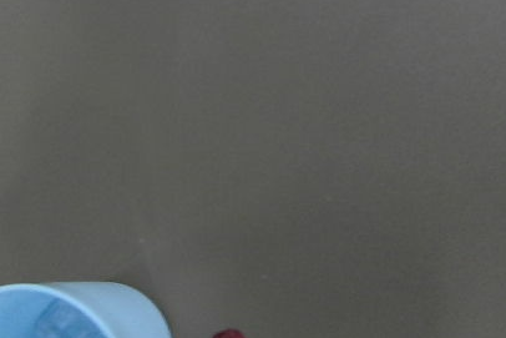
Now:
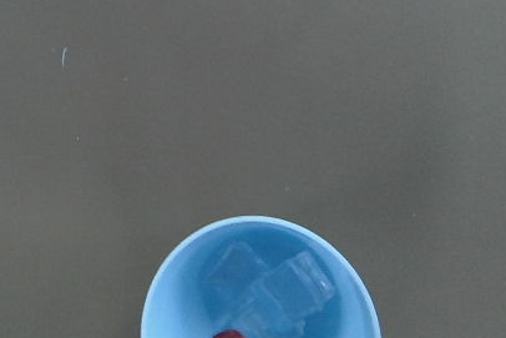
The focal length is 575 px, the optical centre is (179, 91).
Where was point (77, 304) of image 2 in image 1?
out of view
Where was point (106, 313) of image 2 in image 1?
out of view
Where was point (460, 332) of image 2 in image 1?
out of view
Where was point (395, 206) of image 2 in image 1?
[191, 290]
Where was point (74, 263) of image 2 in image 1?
out of view
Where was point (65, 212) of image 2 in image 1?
out of view
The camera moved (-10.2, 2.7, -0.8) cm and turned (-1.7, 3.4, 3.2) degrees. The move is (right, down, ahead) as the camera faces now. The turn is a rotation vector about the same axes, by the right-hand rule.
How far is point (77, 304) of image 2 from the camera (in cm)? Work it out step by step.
Match in image 1: out of view, so can't triangulate
Depth ≈ 28.0 cm
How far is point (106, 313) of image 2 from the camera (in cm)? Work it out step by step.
Match in image 1: out of view, so can't triangulate
Depth ≈ 27.7 cm
